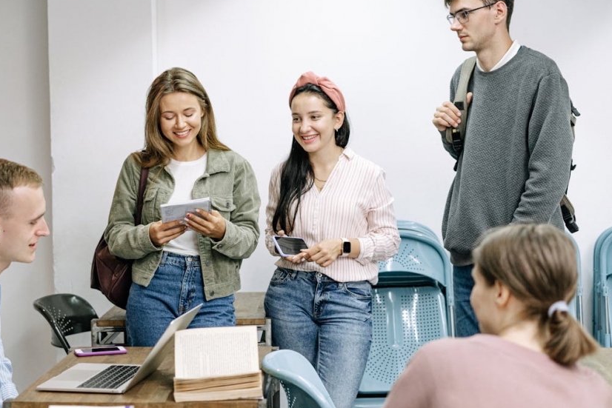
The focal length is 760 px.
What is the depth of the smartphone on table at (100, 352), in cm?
280.1
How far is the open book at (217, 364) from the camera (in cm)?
227.5
